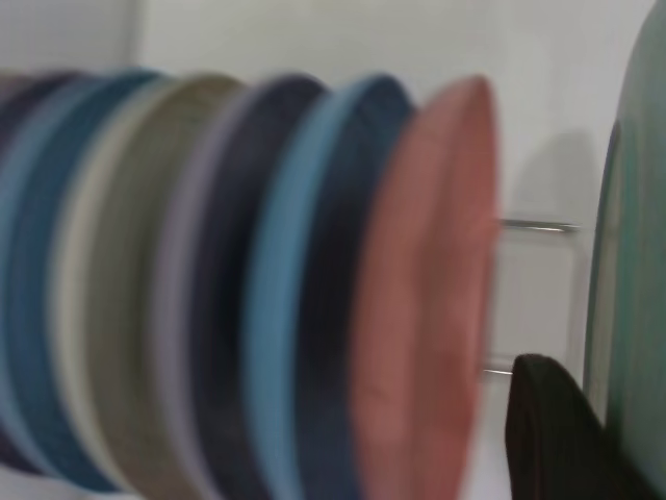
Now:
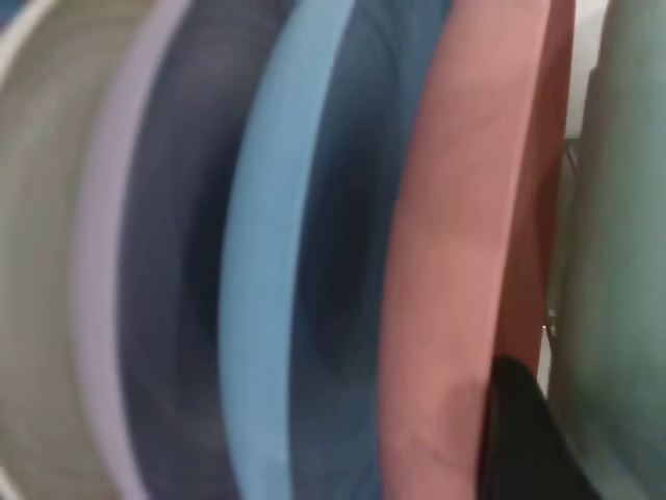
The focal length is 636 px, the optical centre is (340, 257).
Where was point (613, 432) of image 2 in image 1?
moved
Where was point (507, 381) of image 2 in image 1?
on the gripper
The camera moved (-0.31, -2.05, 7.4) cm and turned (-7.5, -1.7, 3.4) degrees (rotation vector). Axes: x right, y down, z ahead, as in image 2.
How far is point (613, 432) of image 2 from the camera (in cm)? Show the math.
In image 1: it moved, so can't triangulate
Depth by eye ~ 12.1 cm
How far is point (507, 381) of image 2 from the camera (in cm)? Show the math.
In image 1: it moves with the camera, so can't triangulate
Depth by eye ~ 10.3 cm
